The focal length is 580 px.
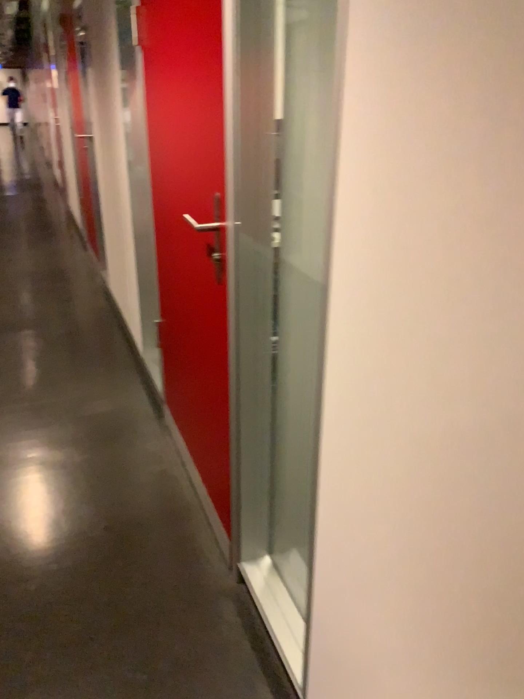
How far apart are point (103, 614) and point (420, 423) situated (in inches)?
51.1

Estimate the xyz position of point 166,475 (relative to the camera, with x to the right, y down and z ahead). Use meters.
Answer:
(-0.37, 0.51, 2.25)

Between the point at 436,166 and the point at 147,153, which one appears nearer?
the point at 436,166

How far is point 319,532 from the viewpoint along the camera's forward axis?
1085 millimetres

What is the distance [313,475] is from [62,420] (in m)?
1.67

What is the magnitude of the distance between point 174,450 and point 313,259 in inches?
55.0

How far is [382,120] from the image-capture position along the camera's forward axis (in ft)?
2.39

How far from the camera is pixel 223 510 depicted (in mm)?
1809

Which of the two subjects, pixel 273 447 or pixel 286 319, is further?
pixel 273 447

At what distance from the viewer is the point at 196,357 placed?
1849 millimetres

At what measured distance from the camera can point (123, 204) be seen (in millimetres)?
3029

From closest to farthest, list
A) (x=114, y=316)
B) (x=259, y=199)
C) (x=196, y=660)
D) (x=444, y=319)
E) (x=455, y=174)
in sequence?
1. (x=455, y=174)
2. (x=444, y=319)
3. (x=259, y=199)
4. (x=196, y=660)
5. (x=114, y=316)

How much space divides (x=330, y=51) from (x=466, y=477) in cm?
73

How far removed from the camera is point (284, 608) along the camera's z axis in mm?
1557

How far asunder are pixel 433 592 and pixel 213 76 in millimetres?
1167

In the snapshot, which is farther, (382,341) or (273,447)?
(273,447)

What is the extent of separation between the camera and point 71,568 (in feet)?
5.91

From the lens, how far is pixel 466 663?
0.71 metres

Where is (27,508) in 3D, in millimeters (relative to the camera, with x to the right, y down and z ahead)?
(-827, 587, 2062)

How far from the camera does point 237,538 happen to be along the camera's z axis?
1.71 meters

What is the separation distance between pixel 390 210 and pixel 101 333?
120 inches

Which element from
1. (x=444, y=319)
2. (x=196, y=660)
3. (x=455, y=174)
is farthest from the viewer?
(x=196, y=660)

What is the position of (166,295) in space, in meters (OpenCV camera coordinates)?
(-0.36, -0.18, 2.24)
